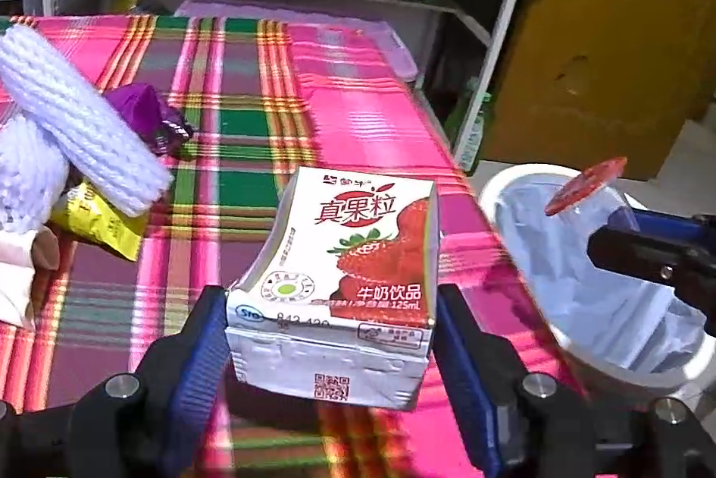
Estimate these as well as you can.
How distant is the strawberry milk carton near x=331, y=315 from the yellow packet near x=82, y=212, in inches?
approx. 6.2 in

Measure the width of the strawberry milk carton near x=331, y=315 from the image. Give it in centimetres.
approx. 4.8 cm

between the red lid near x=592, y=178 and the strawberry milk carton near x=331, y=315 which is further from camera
the red lid

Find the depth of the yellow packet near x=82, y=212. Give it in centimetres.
approx. 20.6 cm

